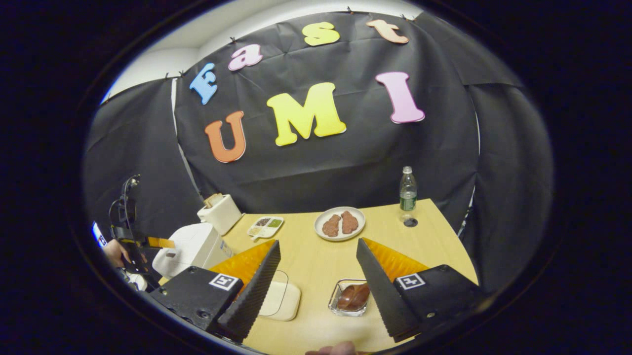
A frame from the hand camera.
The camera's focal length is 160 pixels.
- true distance the plate seen at 339,223 to the bottle seen at 408,190: 30 cm.
- the table seen at 316,256 range from camera: 46 cm.
- nearer to lens (the lidded rice box seen at 281,296 / the spoon seen at 353,296): The spoon.
- sensor-to-surface at 387,216 distance: 57 cm.
- the plate seen at 339,223 depth estimate: 60 cm.
- which farther the bottle seen at 408,190 or the surface at 287,103: The surface at 287,103.
- the surface at 324,218 depth: 66 cm.
